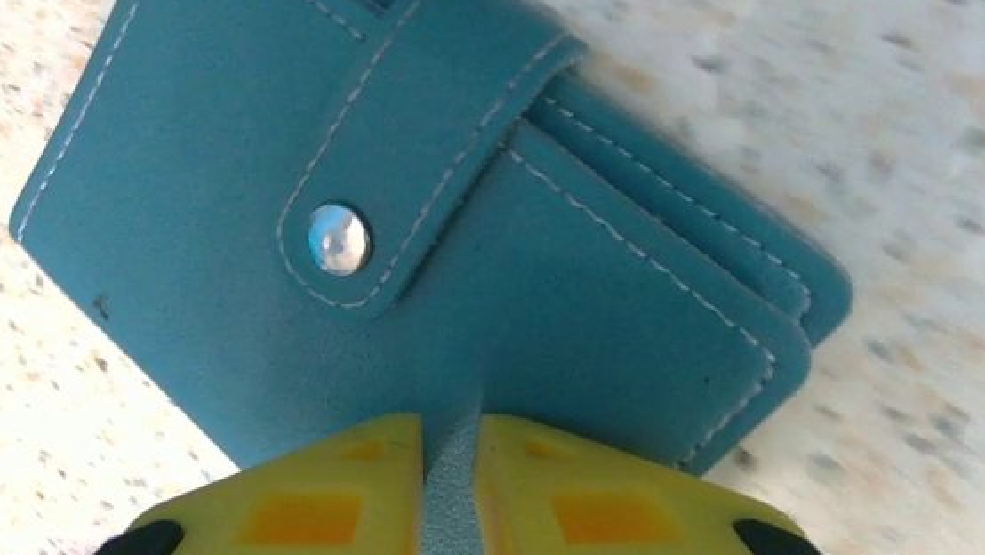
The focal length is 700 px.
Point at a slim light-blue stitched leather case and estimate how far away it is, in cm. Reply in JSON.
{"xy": [566, 276], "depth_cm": 7.9}
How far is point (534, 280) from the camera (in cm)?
8.1
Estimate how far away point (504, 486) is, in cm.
7.0
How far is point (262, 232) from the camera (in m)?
0.093
